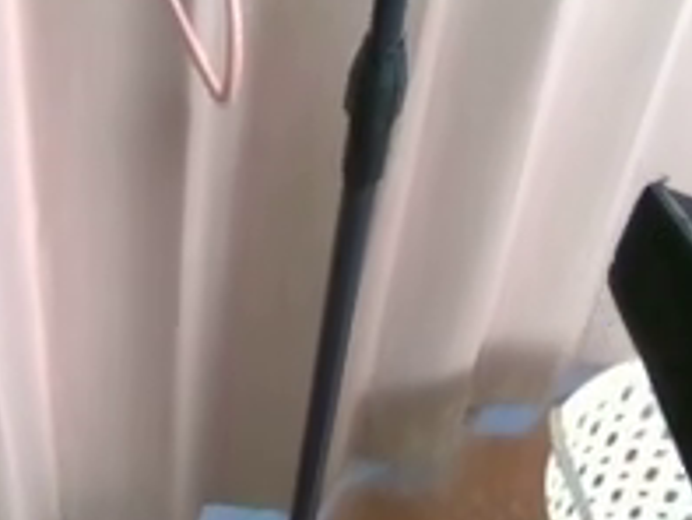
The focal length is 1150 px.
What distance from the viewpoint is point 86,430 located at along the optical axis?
117.1 cm

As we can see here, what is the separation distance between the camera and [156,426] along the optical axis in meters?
1.154

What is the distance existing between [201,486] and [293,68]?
0.530 meters

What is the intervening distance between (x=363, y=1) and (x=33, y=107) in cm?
28.1

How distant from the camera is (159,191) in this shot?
37.16 inches

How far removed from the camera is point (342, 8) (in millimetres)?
966

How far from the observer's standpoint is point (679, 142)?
1.378 meters

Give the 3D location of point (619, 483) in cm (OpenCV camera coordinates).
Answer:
(30.5, 25.6, 139.6)

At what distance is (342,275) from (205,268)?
259mm

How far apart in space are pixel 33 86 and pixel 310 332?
442mm

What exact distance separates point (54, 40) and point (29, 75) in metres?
0.043

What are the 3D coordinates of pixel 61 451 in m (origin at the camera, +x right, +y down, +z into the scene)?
(-0.304, 0.205, 1.204)

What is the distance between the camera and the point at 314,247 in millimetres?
1144

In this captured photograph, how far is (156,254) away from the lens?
0.993 metres

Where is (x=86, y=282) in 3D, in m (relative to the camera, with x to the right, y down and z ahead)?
(-0.235, 0.020, 1.026)

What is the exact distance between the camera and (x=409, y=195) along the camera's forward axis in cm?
119.8

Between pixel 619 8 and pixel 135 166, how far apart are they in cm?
49.6

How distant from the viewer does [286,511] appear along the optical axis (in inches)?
56.25
